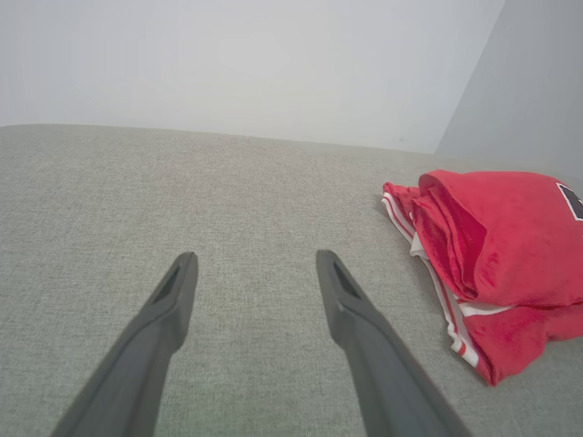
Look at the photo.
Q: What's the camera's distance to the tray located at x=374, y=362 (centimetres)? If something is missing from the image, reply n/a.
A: n/a
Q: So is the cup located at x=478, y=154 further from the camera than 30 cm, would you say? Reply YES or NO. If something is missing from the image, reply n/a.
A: n/a
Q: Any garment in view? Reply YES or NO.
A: YES
